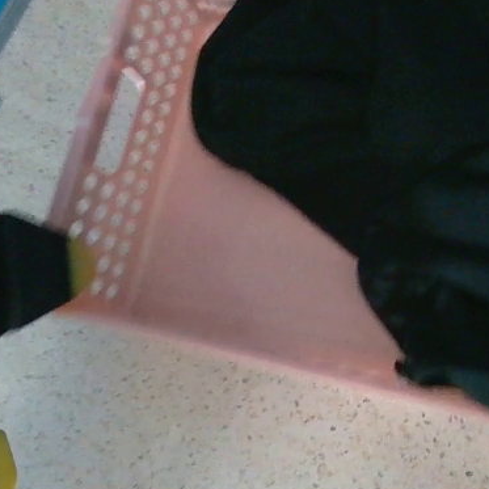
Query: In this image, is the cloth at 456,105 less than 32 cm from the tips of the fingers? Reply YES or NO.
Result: YES.
